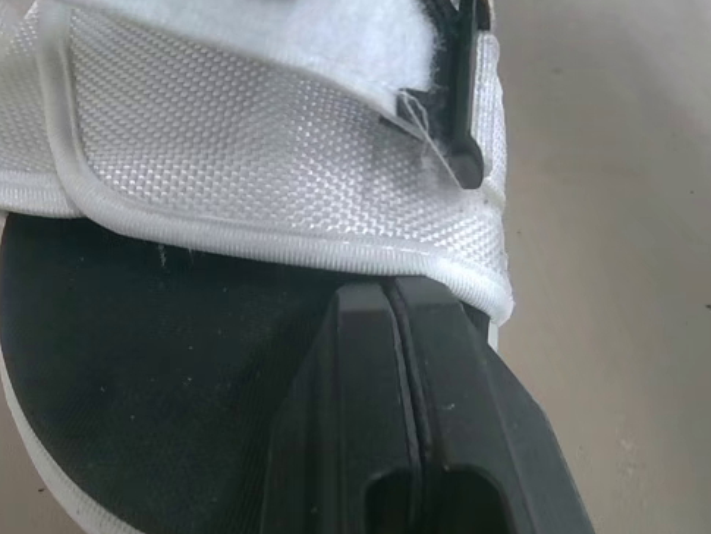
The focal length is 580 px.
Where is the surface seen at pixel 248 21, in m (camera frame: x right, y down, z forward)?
(-0.013, -0.029, 0.068)

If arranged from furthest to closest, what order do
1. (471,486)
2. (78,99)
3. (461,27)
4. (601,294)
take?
(601,294) > (78,99) > (461,27) > (471,486)

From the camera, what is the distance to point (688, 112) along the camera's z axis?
0.18 metres

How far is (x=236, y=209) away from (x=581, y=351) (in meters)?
0.08

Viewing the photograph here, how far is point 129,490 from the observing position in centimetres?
8.9

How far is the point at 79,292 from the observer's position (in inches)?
4.16

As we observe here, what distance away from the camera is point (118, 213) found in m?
0.10

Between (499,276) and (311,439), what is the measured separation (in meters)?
0.05

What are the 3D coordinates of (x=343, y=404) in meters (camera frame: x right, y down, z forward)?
(-0.001, 0.014, 0.060)

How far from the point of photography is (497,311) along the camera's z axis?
0.10 metres

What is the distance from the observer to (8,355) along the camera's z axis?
0.10 metres

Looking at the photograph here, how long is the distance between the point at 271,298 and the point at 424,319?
0.04m

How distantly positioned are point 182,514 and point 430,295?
51 millimetres

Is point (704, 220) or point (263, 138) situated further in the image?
point (704, 220)

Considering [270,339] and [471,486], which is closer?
[471,486]

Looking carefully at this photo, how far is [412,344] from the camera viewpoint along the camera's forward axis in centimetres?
6.7

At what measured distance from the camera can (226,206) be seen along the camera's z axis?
3.71 inches

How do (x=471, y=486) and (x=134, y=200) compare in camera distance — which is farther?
(x=134, y=200)

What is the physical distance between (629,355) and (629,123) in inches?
3.36

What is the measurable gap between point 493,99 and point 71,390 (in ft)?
0.29

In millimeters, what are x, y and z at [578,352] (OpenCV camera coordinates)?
(47, 18, 123)

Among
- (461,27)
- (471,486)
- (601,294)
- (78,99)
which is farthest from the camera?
(601,294)

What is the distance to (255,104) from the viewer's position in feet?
0.33
